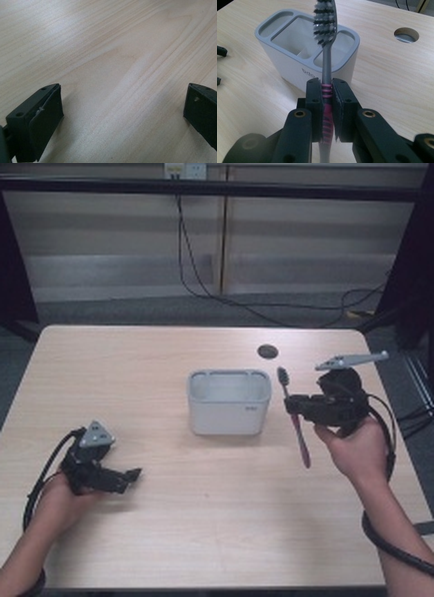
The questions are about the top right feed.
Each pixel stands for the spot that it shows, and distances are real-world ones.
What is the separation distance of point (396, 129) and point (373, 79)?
3.70 inches

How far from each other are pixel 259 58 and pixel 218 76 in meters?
0.102

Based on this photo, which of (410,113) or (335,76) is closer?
(335,76)

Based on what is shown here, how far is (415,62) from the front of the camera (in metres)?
0.303

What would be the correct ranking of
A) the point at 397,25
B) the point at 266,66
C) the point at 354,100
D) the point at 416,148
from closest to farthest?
the point at 416,148, the point at 354,100, the point at 266,66, the point at 397,25

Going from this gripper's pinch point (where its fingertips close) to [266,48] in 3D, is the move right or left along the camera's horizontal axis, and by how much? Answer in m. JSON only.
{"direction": "left", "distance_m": 0.087}

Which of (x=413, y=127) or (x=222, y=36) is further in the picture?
(x=222, y=36)

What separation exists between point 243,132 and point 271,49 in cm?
15.8

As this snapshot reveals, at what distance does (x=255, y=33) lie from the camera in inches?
8.33

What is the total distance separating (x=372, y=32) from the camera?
14.01 inches

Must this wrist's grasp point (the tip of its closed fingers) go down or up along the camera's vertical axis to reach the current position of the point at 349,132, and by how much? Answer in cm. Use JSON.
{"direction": "down", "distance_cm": 2.1}

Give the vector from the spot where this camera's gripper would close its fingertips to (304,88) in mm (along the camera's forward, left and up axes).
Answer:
(139, 35, -5)

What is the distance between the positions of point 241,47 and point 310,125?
15.13 inches

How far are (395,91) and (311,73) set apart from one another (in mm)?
170

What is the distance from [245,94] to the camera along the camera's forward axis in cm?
28.8

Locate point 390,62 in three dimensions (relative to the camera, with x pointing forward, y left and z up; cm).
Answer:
(30.6, -12.8, 3.7)

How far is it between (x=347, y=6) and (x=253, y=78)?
12.39 inches

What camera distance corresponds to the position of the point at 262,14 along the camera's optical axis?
1.422 ft

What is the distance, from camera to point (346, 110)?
77 millimetres

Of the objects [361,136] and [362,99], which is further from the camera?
[362,99]

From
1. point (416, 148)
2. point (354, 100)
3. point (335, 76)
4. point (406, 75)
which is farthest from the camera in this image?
point (406, 75)

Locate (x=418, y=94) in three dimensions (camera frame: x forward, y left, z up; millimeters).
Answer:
(267, -158, -23)

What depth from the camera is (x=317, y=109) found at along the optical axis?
0.251ft

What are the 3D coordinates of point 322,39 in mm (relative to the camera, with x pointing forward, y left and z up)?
(94, 2, 27)

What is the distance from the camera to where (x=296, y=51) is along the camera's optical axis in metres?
0.303

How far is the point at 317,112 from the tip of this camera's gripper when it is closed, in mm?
37

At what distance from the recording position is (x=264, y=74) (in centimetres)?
31.0
